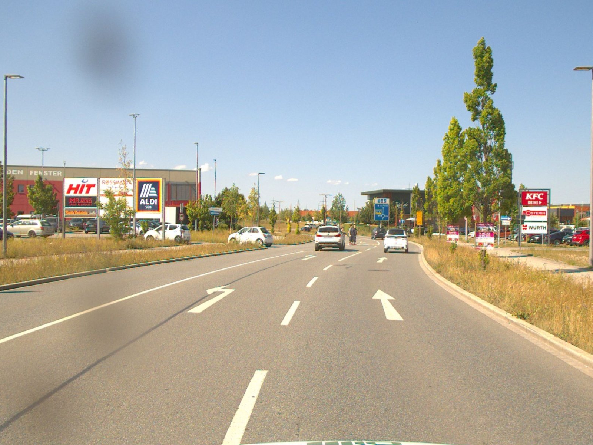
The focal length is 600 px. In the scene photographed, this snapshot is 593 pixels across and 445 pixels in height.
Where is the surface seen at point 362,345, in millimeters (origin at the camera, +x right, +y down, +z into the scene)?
(853, 1518, 7715)

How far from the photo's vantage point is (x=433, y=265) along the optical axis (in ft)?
73.7

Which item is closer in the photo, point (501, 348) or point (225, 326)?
point (501, 348)

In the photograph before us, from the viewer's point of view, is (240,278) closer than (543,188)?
Yes

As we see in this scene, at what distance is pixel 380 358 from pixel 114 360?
118 inches

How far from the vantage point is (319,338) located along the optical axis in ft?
26.9

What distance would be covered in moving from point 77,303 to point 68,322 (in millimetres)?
2523

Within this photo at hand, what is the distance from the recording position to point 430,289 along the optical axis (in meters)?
15.1

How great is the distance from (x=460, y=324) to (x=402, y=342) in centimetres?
198

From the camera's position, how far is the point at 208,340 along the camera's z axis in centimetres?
786

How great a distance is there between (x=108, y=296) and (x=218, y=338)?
19.1 ft

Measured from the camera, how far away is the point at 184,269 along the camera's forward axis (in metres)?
21.2

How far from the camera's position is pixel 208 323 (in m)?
9.23

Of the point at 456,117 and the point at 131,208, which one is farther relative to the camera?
the point at 131,208

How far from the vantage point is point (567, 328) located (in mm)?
8114

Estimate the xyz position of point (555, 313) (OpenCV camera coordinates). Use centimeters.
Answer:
(397, 134, 902)

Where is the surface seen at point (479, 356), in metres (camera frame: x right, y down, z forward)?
(2.18, 1.52, 7.04)

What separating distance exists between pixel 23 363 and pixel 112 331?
1970 mm

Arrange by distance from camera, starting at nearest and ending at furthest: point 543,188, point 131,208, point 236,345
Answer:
point 236,345
point 131,208
point 543,188

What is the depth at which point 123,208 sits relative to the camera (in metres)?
36.2

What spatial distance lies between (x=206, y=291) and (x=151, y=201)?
3137 cm

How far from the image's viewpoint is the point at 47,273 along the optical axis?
1789cm

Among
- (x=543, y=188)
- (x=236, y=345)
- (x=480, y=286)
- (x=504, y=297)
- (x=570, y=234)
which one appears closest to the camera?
(x=236, y=345)
